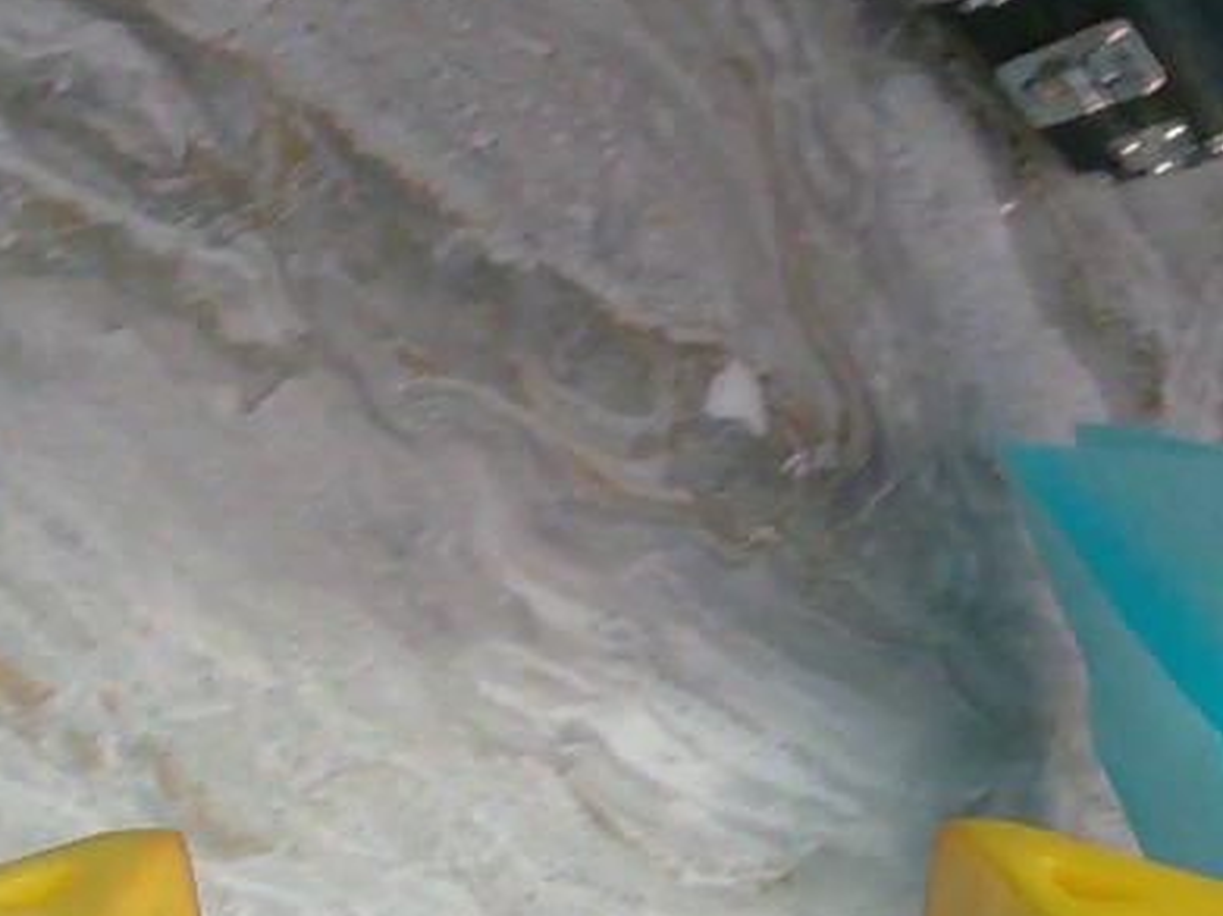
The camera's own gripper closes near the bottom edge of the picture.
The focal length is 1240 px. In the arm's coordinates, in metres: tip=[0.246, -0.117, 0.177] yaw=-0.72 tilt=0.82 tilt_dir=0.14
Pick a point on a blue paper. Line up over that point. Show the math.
Blue paper: pixel (1139, 516)
Where the gripper would land: (55, 724)
Error right in the picture ≈ 0.252 m
Error up in the picture ≈ 0.044 m
Picture right, in the arm's axes = (cos(yaw), sin(yaw)) = (cos(-0.72), sin(-0.72)) = (0.752, -0.659)
Picture up, in the arm's axes = (-sin(yaw), cos(yaw)) = (0.659, 0.752)
Move = error right · picture right + error up · picture up = 0.252 · (0.752, -0.659) + 0.044 · (0.659, 0.752) = (0.218, -0.133) m
New position = tip + move = (0.246, -0.117) + (0.218, -0.133) = (0.464, -0.250) m
Length of the move = √(0.218² + (-0.133)²) = 0.255 m
Lined up to begin with (within 0.02 m)? 0.255 ≥ 0.02, so no
